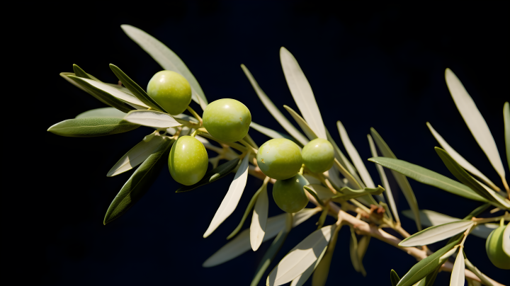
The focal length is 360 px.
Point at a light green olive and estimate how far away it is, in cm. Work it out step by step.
Pixel: (188, 161)
Endpoints: (187, 185), (188, 136)
Size in pixels = sqrt((188 - 187)^2 + (185 - 136)^2) = 49 px
Real size: about 2.0 cm
Distance from the camera = focal length * real size / size in pixels = 360 * 2.0 / 49 = 14.7 cm
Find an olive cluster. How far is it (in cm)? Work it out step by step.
Pixel: (234, 130)
Endpoints: (147, 92), (323, 171)
Size in pixels = sqrt((323 - 147)^2 + (171 - 92)^2) = 193 px
Real size: about 8.0 cm
Distance from the camera = focal length * real size / size in pixels = 360 * 8.0 / 193 = 14.9 cm
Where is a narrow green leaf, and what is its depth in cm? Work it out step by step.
Pixel: (428, 177)
Endpoints: (370, 158), (487, 201)
Size in pixels = sqrt((487 - 370)^2 + (201 - 158)^2) = 125 px
Real size: about 5.8 cm
Distance from the camera = focal length * real size / size in pixels = 360 * 5.8 / 125 = 16.7 cm
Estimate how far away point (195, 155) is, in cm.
14.2
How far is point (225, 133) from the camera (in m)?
0.145
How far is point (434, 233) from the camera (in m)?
0.162
